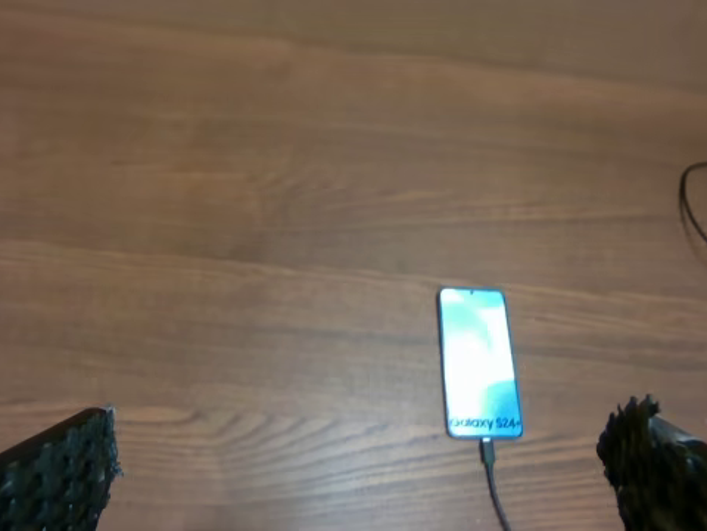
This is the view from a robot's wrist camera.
point (324,145) distance from viewpoint:
61.3 centimeters
greater camera distance (point (611,83), point (240,105)):
point (611,83)
point (560,115) range from camera:
68.8 centimeters
